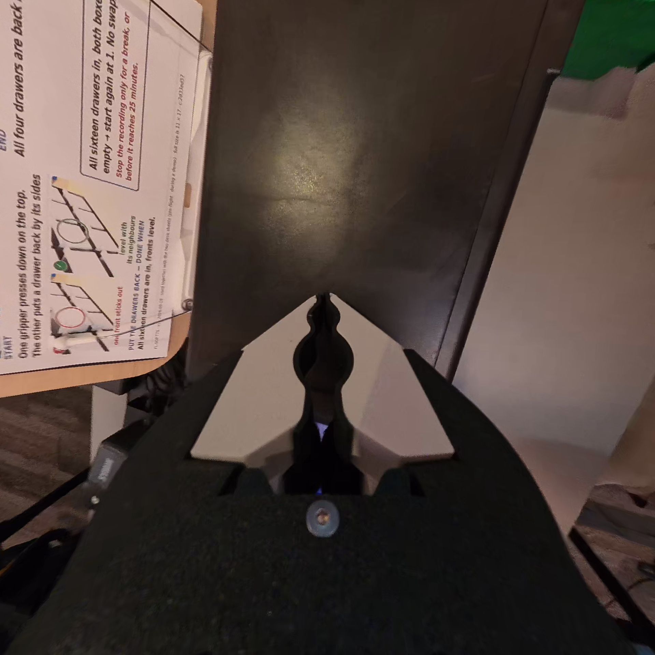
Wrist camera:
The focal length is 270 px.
1. Can you measure the surface at [579, 245] to the surface at [96, 277]?
[A] 48 centimetres
[B] 111 centimetres
[C] 73 centimetres
[D] 32 centimetres
[A] 48 centimetres
2. Estimate the distance between the camera and the surface at [579, 245].
[A] 19 centimetres
[B] 31 centimetres
[B] 31 centimetres
3. Please tell me the depth of the surface at [96, 277] as seen from the camera.
[A] 107 centimetres
[B] 21 centimetres
[C] 62 centimetres
[D] 36 centimetres
[B] 21 centimetres
4. Find the distance between the surface at [342, 278] and the camera.
[A] 56 centimetres
[B] 29 centimetres
[C] 8 centimetres
[D] 15 centimetres
[D] 15 centimetres
5. How far from the camera would you say the surface at [55, 49] is?
[A] 16 centimetres
[B] 33 centimetres
[C] 23 centimetres
[A] 16 centimetres
6. Farther one, the surface at [121, 189] or the surface at [436, 238]?
[A] the surface at [121, 189]
[B] the surface at [436, 238]
[A] the surface at [121, 189]
7. I want to know how far the surface at [447, 162] is from the camera.
[A] 21 centimetres
[B] 13 centimetres
[B] 13 centimetres
8. Measure how far the surface at [55, 49] and the surface at [121, 189] are from each other.
[A] 2 centimetres
[B] 15 centimetres
[C] 4 centimetres
[D] 8 centimetres
[D] 8 centimetres
